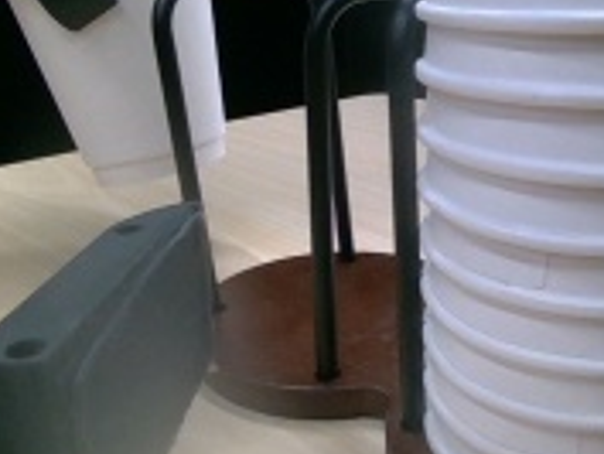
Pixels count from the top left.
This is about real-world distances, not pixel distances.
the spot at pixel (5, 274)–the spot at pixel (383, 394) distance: 207mm
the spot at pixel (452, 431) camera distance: 175mm
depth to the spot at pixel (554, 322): 146mm
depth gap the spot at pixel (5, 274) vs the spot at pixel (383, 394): 135mm
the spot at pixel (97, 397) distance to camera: 73mm
